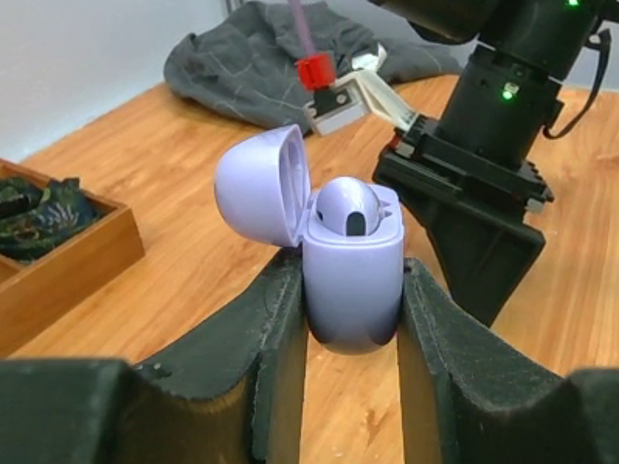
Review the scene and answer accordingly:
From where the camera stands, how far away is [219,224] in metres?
0.540

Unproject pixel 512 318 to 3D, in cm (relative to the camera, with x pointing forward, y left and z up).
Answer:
(40.2, -13.7, -5.8)

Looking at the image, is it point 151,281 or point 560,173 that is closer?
point 151,281

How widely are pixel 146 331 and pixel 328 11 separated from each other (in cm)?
58.1

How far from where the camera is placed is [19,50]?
68.6 cm

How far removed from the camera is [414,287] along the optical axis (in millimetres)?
115

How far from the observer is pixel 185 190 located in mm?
596

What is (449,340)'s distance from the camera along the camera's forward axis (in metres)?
0.090

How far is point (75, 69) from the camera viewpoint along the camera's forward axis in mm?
752

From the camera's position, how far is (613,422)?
32 mm

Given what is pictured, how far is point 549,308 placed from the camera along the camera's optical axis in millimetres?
406

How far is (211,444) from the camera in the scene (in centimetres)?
3.2

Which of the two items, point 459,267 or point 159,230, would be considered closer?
point 459,267

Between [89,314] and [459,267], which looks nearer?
[459,267]

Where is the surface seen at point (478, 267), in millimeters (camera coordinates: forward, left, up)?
(340, -96, -20)

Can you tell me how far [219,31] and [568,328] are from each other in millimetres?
563

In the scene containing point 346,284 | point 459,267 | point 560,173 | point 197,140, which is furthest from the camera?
point 197,140

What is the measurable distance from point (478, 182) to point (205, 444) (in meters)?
0.319

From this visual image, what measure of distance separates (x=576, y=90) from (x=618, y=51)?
10.5 centimetres

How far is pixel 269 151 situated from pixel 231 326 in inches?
1.49

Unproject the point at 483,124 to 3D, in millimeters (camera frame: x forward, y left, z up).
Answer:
(327, -96, 59)

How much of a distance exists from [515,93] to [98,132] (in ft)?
1.796

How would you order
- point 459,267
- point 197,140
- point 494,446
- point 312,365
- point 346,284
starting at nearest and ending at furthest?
1. point 494,446
2. point 312,365
3. point 346,284
4. point 459,267
5. point 197,140
